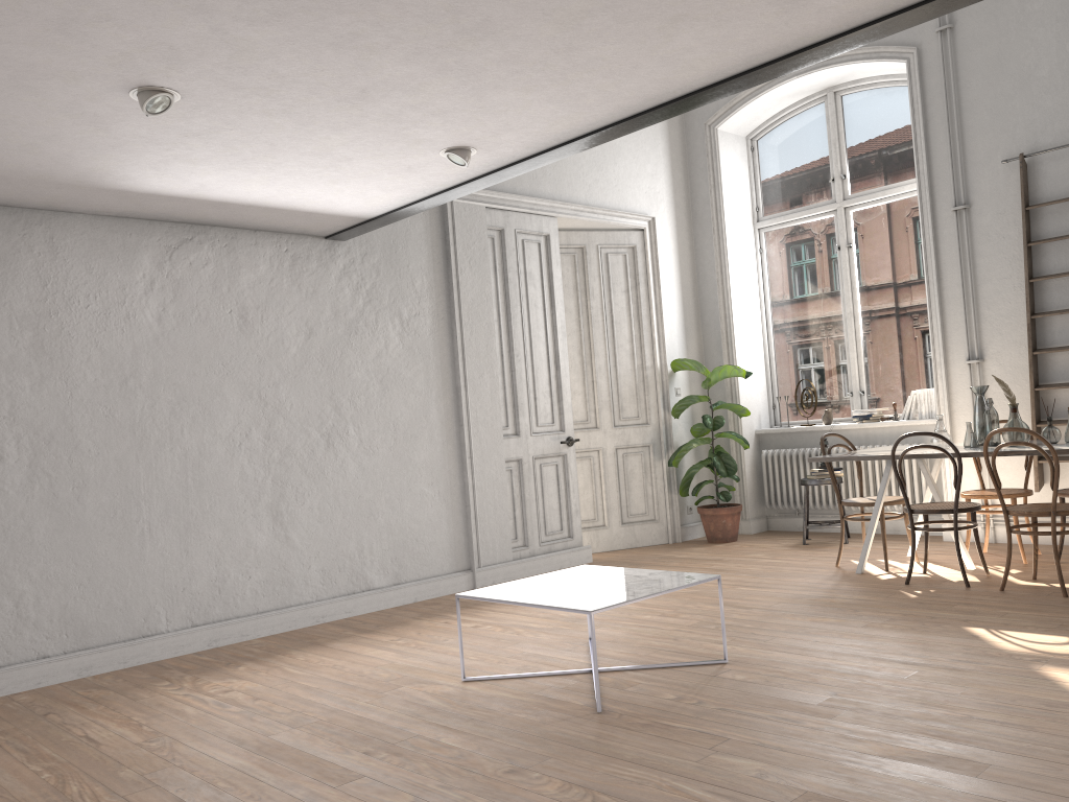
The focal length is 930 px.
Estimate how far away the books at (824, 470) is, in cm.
763.8
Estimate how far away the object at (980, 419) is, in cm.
597.8
